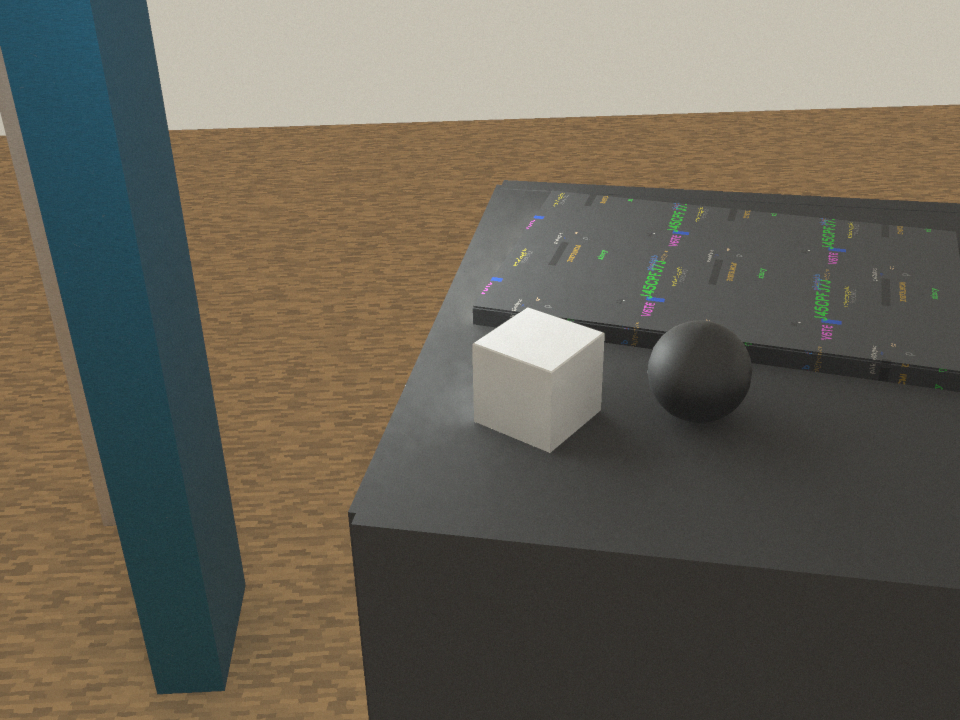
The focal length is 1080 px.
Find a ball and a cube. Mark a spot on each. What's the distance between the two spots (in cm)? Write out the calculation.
Ball: pixel (699, 371), depth ≈ 43.0 cm
Cube: pixel (538, 378), depth ≈ 42.4 cm
Offset in the image plane ≈ 6.5 cm
Depth offset = 43.0 − 42.4 = 0.6 cm
Distance = √(offset in the image plane² + depth offset²) = √(6.5² + 0.6²) = 6.5 cm
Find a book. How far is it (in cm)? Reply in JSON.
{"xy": [743, 284], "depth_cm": 54.4}
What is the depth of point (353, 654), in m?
2.13
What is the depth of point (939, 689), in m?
0.39
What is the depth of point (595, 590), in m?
0.40
